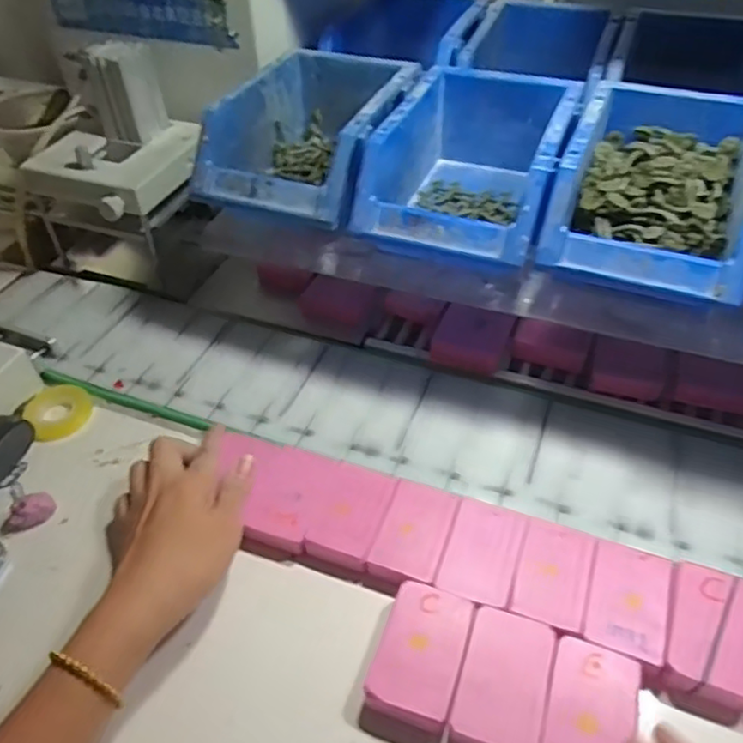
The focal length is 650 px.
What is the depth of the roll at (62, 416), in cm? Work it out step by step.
Opposite edges: (21, 413), (92, 413)
Real size ≈ 5.6 cm
Size in pixels = 92 - 21 = 71 px
Depth = focal length × real size / size in pixels = 650 × 5.6 / 71 = 51.3 cm
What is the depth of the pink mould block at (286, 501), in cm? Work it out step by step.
Opposite edges: (305, 451), (265, 546)
Real size ≈ 7.0 cm
Size in pixels = √((305 - 265)² + (546 - 451)²) = 103 px
Depth = focal length × real size / size in pixels = 650 × 7.0 / 103 = 44.2 cm
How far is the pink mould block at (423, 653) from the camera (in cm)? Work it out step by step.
Opposite edges: (439, 590), (394, 742)
Real size ≈ 9.1 cm
Size in pixels = √((439 - 394)² + (742 - 590)²) = 159 px
Depth = focal length × real size / size in pixels = 650 × 9.1 / 159 = 37.2 cm
